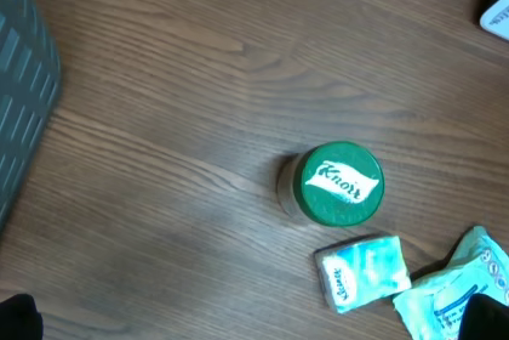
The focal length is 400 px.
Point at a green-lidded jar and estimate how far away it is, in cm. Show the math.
Position in the image: (331, 179)
Edges: (331, 142), (331, 226)
Span in pixels = 226 - 142 = 84 px
Actual span ≈ 6.3 cm
Distance = focal length · actual span / span in pixels = 400 · 6.3 / 84 = 30.0 cm
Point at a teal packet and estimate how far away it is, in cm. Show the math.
Position in the image: (479, 273)
Edges: (410, 334), (506, 254)
Span in pixels = √((506 - 410)² + (334 - 254)²) = 125 px
Actual span ≈ 12.1 cm
Distance = focal length · actual span / span in pixels = 400 · 12.1 / 125 = 38.7 cm
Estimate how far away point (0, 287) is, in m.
0.348
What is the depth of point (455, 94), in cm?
40.2
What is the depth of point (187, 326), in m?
0.360
